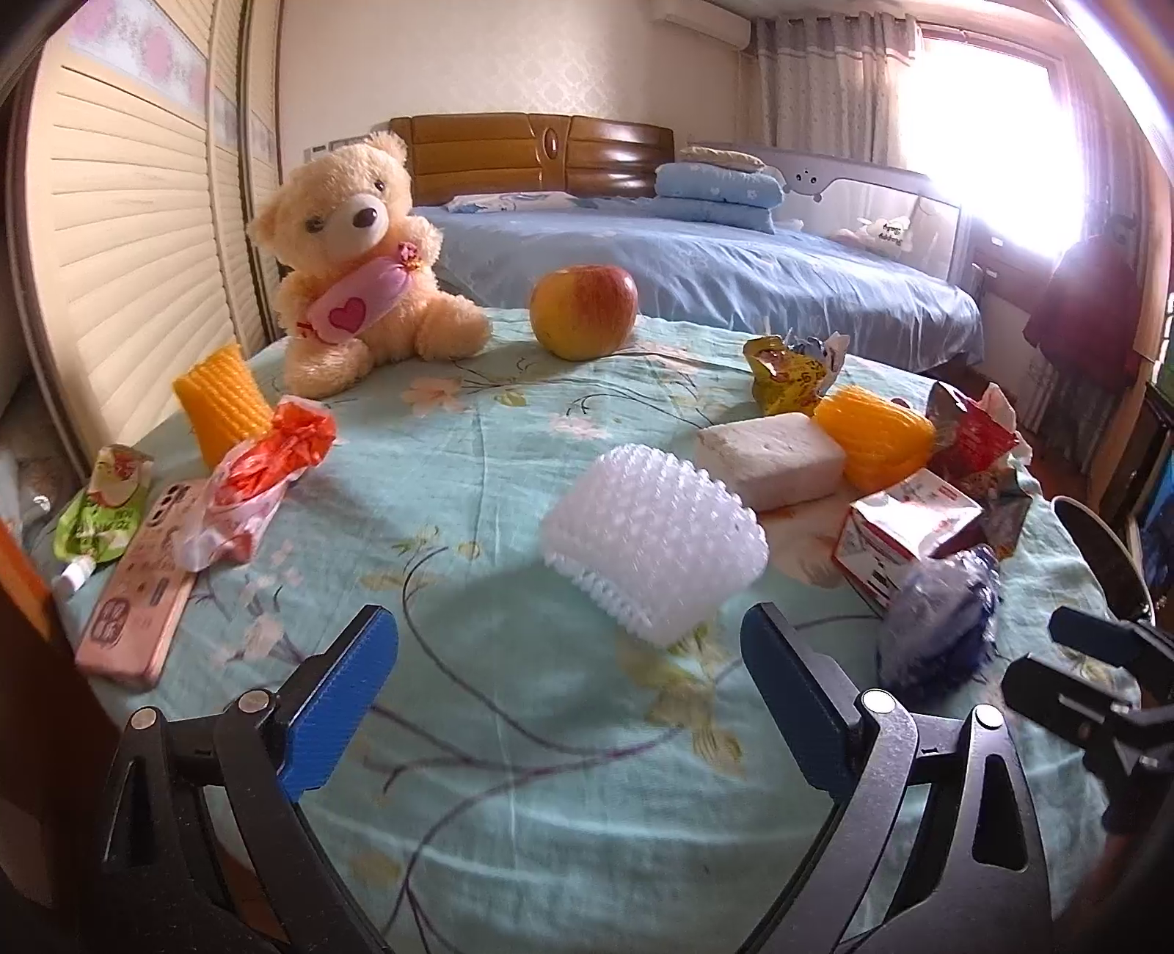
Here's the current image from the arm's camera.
[request] If this photo were rotated 180 degrees, would the white foam block near (776, 461) end up left of centre?
a: yes b: no
[reply] a
[request] The white foam block near (776, 461) should sit in the middle of the final image. Trimming is not allowed, only adding canvas: which side, left or right?
a: left b: right
[reply] b
